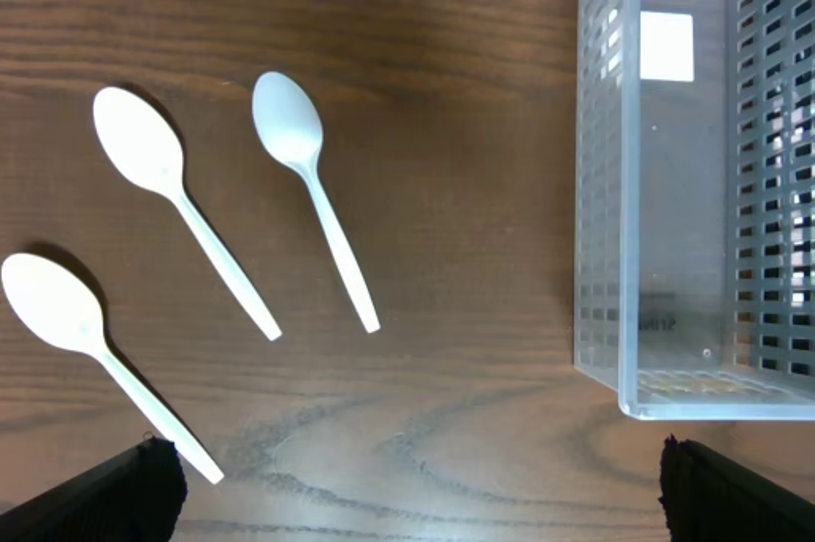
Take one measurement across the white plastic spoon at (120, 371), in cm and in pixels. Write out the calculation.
Actual size: about 16.7 cm
Endpoints: (7, 258), (220, 471)
Apparent size = sqrt((220 - 7)^2 + (471 - 258)^2) = 301 px
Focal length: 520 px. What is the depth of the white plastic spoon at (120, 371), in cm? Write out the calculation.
Depth = focal length * actual size / apparent size = 520 * 16.7 / 301 = 28.9 cm
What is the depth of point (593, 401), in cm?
32.5
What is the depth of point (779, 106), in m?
0.296
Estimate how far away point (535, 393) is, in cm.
32.1
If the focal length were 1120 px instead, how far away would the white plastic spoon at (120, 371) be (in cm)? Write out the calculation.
Depth = focal length * actual size / apparent size = 1120 * 16.7 / 301 = 62.1 cm
